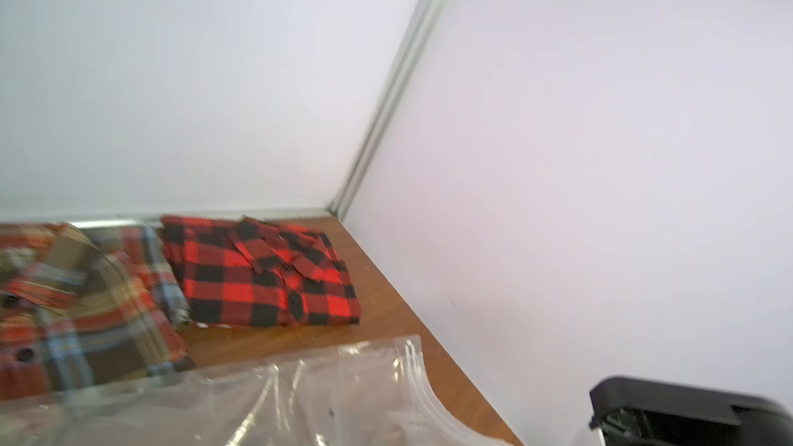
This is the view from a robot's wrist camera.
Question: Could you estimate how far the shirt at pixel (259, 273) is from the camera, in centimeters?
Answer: Estimated at 50.1 centimeters.

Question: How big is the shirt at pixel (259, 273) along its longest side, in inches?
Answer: About 10.3 inches, I think.

